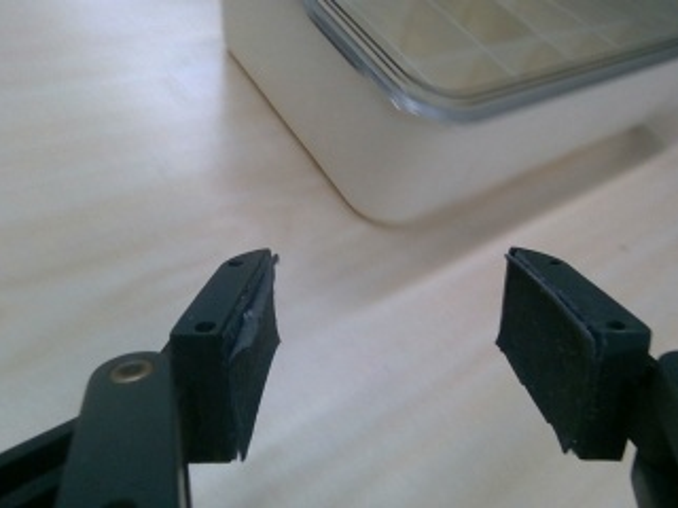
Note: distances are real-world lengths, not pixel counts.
dist the point at <155, 168> to the point at <435, 401> ... 16.9 centimeters
the point at <435, 401> depth from viewpoint ... 18.8 centimeters
measured distance the point at <530, 297> to the point at <352, 331> ... 11.7 centimeters
depth at the point at <155, 168> ... 22.4 centimeters
the point at <155, 271> depth ... 19.3 centimeters
camera-to-point at <352, 331> distance ... 19.8 centimeters
3D dist the point at <155, 271> to the point at <662, 45> ... 28.9 centimeters
the point at <662, 45> distance to camera ... 24.9 centimeters
